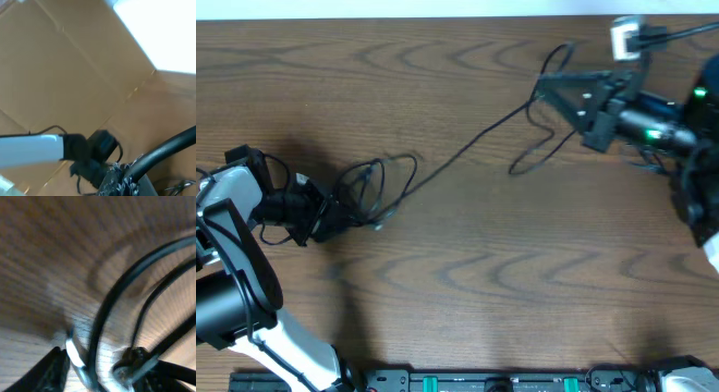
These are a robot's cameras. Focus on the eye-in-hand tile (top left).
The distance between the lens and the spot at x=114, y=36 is 95.4 centimeters.
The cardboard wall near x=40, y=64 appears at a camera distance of 89.2 centimeters.
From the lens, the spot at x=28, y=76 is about 88.8 centimeters away.
